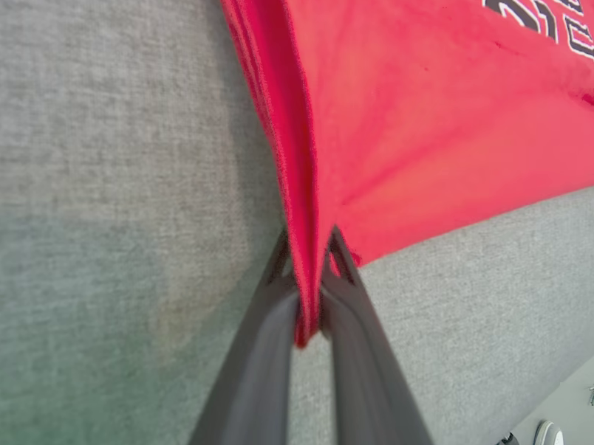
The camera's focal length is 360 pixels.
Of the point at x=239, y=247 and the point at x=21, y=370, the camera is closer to the point at x=21, y=370.
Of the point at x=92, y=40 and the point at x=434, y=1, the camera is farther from the point at x=434, y=1.
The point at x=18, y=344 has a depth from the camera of 70 millimeters.
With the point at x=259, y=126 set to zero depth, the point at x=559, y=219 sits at 107 millimeters.
